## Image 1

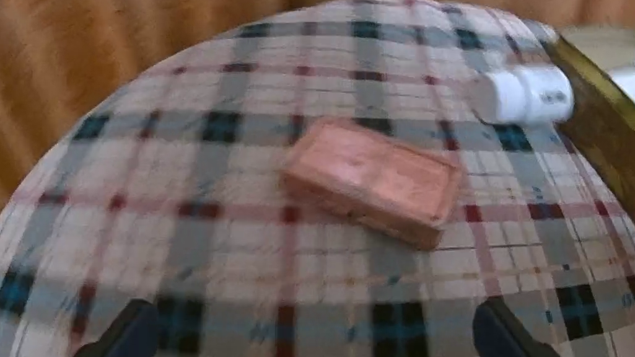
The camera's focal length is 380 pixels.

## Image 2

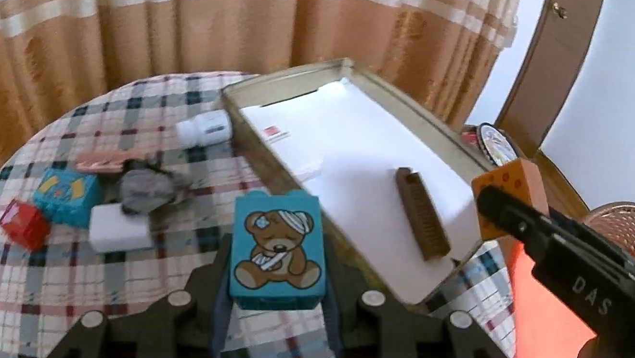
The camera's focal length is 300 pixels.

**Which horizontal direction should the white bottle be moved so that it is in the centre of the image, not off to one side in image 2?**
Right.

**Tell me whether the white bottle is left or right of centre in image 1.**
Right.

